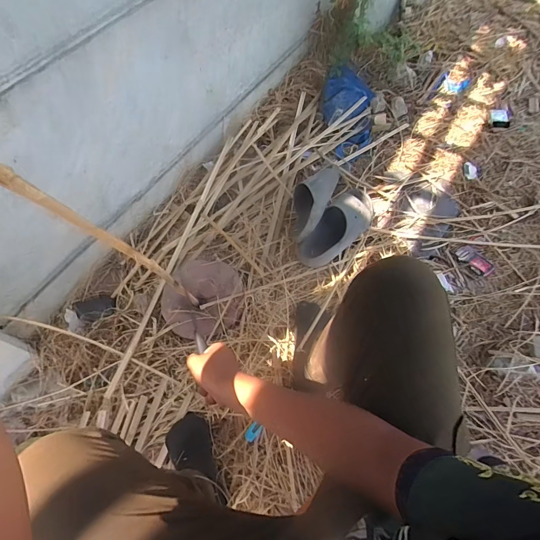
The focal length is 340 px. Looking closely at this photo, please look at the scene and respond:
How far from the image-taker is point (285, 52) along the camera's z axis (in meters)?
1.266

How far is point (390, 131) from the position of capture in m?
1.209

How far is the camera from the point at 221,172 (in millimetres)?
1136

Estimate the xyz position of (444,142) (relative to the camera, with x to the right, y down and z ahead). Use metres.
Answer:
(0.595, -0.435, 1.156)

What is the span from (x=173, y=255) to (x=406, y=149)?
84.7 centimetres

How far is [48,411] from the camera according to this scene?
0.840 meters

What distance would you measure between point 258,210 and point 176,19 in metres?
0.519

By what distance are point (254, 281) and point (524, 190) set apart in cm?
86.1

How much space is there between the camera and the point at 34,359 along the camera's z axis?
0.858 m

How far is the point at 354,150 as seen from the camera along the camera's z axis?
1.183m

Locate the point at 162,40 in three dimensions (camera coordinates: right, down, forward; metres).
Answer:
(-0.260, -0.552, 0.816)

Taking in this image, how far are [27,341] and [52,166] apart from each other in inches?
17.78

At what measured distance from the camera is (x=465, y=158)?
111.9cm

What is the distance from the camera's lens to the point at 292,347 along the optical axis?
2.799ft

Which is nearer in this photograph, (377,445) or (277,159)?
(377,445)

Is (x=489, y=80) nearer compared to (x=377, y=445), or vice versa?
(x=377, y=445)

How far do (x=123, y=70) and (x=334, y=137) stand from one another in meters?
0.712

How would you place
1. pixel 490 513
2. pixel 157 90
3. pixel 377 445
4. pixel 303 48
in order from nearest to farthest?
pixel 490 513 < pixel 377 445 < pixel 157 90 < pixel 303 48

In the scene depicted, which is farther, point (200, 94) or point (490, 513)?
point (200, 94)

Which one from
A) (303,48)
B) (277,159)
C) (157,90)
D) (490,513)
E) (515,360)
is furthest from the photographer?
(303,48)

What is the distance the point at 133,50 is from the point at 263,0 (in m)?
0.508

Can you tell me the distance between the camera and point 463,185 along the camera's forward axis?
104.5cm

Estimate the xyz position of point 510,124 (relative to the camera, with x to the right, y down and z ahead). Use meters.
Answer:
(0.808, -0.488, 1.137)
